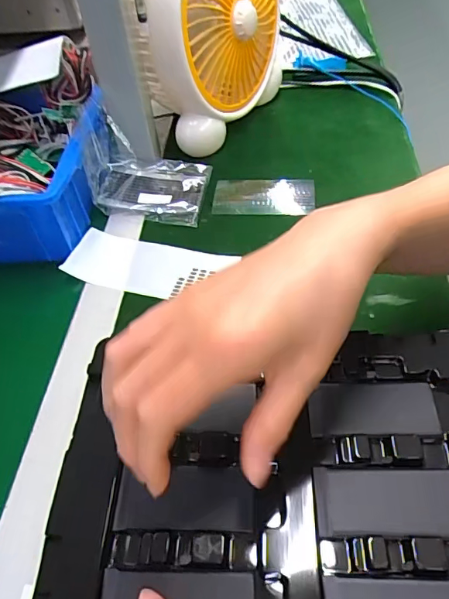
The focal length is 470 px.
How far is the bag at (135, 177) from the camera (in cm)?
50.1
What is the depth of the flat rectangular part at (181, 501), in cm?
26.4
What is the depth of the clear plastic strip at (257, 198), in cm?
51.8
